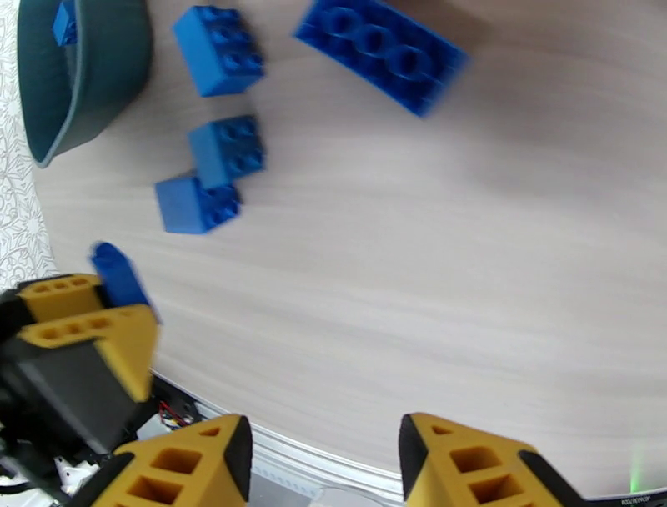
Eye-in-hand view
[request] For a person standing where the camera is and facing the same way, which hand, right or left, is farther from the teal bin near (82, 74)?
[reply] right
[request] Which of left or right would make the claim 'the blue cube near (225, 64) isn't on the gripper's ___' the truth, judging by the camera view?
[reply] right
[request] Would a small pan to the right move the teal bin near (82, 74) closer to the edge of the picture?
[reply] yes
